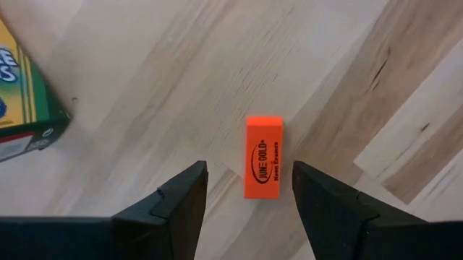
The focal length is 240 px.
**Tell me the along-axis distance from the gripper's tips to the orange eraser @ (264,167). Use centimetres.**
About 1.5 centimetres

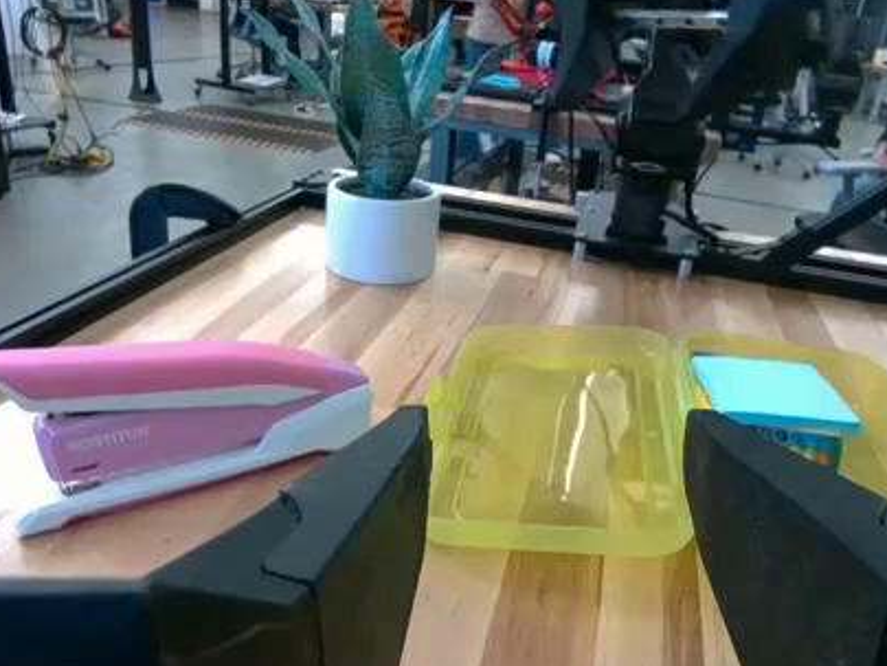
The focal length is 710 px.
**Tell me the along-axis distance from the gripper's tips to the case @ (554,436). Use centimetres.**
About 27.6 centimetres

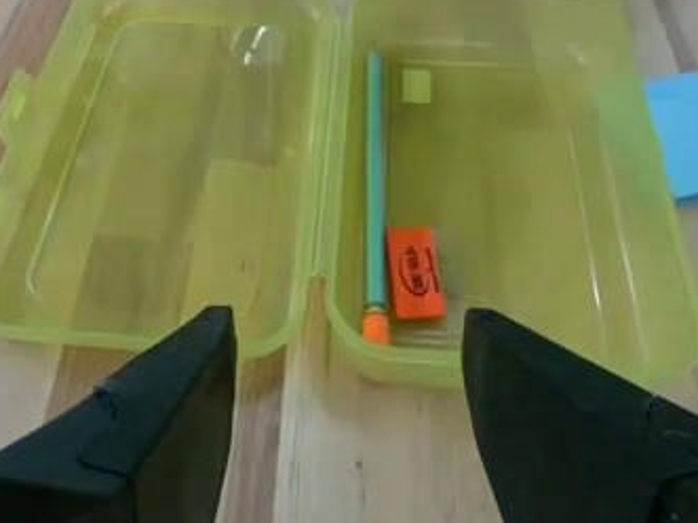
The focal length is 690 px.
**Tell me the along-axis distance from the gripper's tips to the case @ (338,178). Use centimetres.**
About 21.7 centimetres

